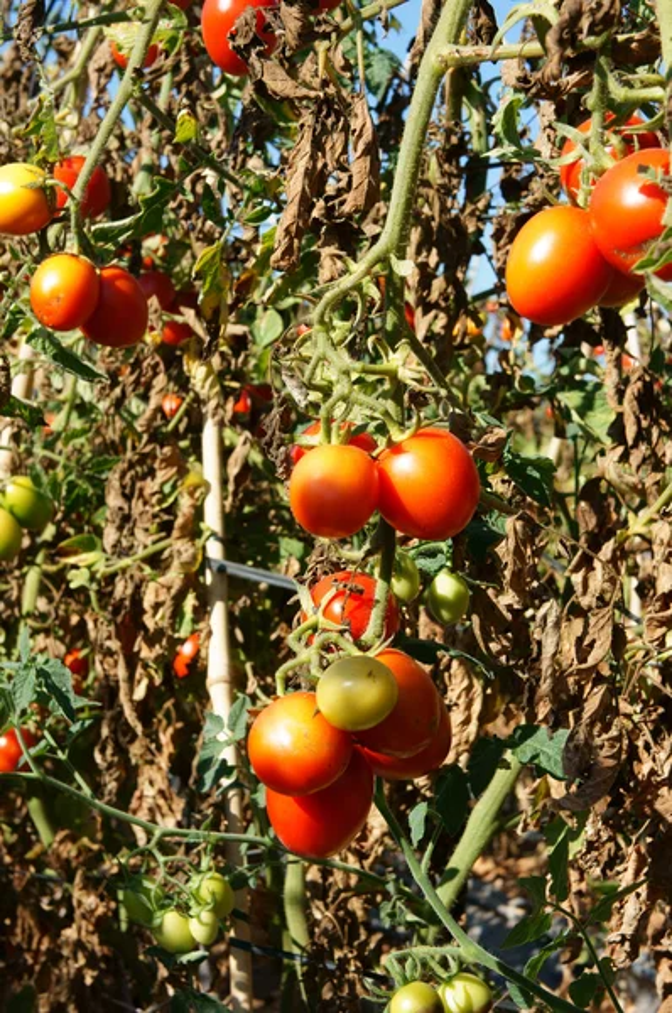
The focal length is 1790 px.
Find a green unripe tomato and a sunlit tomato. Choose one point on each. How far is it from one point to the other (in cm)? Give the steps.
Green unripe tomato: pixel (357, 693), depth ≈ 88.9 cm
Sunlit tomato: pixel (556, 267), depth ≈ 92.3 cm
Gap in the image plane ≈ 23.9 cm
Depth gap = 92.3 - 88.9 = 3.4 cm
Total distance = √(gap in the image plane² + depth gap²) = √(23.9² + 3.4²) = 24.1 cm
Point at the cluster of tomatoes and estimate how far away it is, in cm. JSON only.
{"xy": [593, 233], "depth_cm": 90.6}
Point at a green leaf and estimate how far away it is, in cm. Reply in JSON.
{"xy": [63, 355], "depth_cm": 132.2}
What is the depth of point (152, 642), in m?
1.66
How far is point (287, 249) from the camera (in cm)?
103.4
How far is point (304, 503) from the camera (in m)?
0.92
